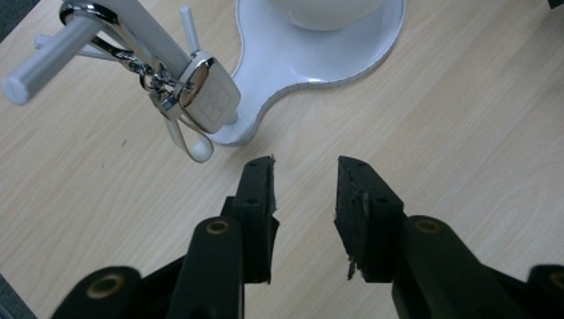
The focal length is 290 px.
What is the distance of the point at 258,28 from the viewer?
0.972 ft

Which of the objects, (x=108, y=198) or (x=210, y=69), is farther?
(x=108, y=198)

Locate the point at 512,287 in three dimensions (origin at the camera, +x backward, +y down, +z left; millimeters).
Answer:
(-62, 28, -50)

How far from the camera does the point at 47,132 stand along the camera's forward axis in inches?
12.48

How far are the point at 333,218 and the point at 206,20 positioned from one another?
0.251 meters

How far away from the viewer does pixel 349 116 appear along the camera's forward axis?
289 millimetres

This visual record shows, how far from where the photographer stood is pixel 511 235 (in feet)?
0.850

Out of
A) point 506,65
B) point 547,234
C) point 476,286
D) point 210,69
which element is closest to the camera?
point 476,286

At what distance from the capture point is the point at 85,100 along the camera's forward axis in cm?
31.8

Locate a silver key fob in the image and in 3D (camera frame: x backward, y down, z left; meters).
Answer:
[206,100], at (-0.185, -0.038, 0.048)

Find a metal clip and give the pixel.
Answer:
[105,33]

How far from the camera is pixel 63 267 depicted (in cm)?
29.5

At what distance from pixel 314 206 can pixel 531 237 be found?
19.5 cm

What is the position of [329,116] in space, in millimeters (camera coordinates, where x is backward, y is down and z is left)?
(-290, -44, -47)

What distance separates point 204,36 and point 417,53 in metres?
0.225

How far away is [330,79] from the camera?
0.283m

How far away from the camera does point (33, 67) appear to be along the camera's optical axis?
3.21 inches

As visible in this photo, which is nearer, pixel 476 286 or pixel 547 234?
pixel 476 286

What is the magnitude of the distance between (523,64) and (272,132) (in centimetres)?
25.5
